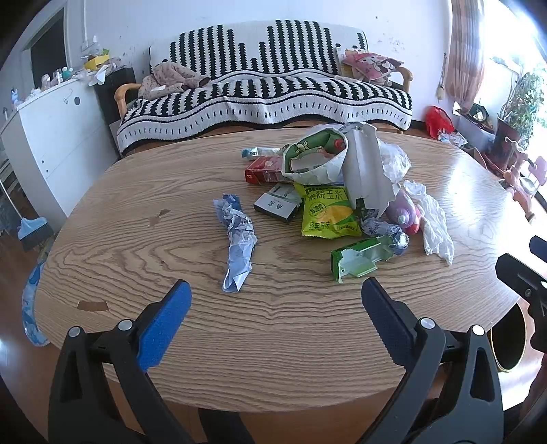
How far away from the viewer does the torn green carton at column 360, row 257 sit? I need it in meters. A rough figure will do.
0.21 meters

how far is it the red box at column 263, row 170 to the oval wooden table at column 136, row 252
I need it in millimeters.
222 millimeters

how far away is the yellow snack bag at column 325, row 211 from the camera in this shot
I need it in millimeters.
231 millimeters

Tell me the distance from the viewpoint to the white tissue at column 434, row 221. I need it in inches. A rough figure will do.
9 inches

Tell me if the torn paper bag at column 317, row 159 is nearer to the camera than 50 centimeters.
yes

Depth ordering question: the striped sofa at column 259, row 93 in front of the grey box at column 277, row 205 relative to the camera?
no

